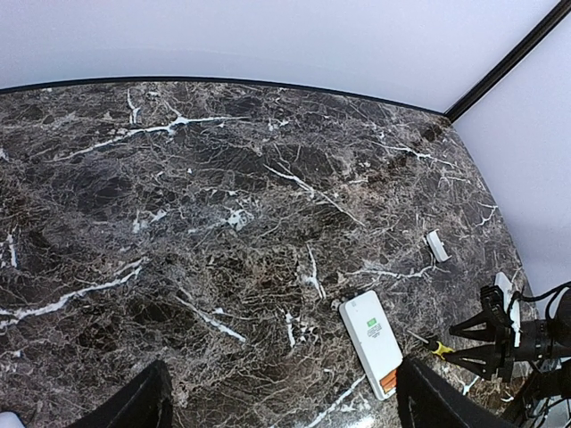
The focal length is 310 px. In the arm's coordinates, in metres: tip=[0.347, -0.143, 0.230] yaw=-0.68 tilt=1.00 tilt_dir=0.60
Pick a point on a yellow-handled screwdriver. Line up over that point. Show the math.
Yellow-handled screwdriver: pixel (433, 345)
Spot straight below the gripper: (195, 373)
Gap right in the image ≈ 0.325 m
Gap up in the image ≈ 0.023 m
Image right, in the arm's axes = (cos(yaw), sin(yaw)) = (cos(-0.68), sin(-0.68)) = (0.778, -0.629)
Image up, in the arm's axes = (-sin(yaw), cos(yaw)) = (0.629, 0.778)
Move = gap right × image right + gap up × image up = 0.325 × (0.778, -0.629) + 0.023 × (0.629, 0.778) = (0.267, -0.187) m
New position = tip + move = (0.347, -0.143) + (0.267, -0.187) = (0.614, -0.330) m
Length of the move = √(0.267² + (-0.187)²) = 0.326 m
Lined up before the move (within 0.02 m)? 0.326 ≥ 0.02, so no
